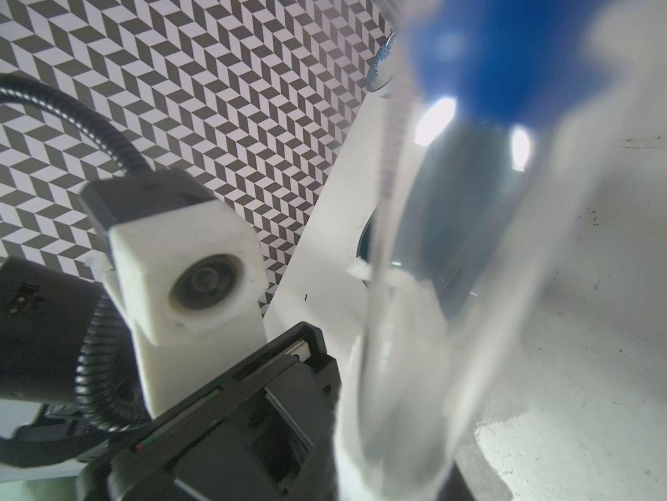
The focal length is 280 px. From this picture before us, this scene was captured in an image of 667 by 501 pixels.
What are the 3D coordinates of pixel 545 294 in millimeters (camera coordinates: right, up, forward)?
(173, -33, 213)

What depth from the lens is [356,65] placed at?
0.632 meters

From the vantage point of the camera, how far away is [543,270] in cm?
22.2

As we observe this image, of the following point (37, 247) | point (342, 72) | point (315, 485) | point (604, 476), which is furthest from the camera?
point (342, 72)

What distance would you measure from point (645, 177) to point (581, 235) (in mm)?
55

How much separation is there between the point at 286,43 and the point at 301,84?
6.6cm

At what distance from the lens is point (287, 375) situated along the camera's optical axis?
0.122 m

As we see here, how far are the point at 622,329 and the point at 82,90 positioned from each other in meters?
0.685

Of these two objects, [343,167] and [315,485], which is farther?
[343,167]

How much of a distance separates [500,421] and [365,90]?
65.0 centimetres

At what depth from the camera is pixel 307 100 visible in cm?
60.4

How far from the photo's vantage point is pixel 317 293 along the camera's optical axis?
1.564 feet

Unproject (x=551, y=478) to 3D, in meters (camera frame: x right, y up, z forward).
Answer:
(0.147, -0.144, 0.172)

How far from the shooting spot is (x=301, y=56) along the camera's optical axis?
0.577 meters

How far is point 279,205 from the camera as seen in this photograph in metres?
0.638

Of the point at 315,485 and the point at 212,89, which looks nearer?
the point at 315,485

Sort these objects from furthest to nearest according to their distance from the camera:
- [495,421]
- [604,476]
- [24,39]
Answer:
1. [24,39]
2. [495,421]
3. [604,476]

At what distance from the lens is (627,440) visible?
0.496 feet

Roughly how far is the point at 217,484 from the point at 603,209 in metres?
0.289

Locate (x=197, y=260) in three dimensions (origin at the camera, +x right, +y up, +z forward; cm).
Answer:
(-3.5, -0.3, 7.7)

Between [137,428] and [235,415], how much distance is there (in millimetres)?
35

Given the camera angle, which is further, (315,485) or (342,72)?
(342,72)

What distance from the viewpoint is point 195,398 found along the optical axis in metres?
0.108
